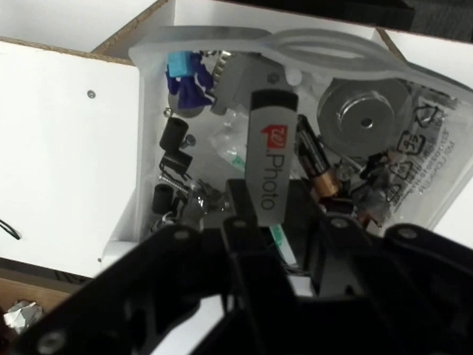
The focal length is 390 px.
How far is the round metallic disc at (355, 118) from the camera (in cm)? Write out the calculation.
Physical size ≈ 4.1 cm
Edge pixels: (317, 118), (410, 118)
Apparent size = 410 - 317 = 93 px
Depth = focal length × physical size / apparent size = 390 × 4.1 / 93 = 17.2 cm
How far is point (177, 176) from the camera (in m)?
0.228
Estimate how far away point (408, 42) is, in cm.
55.5
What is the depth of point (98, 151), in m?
0.361
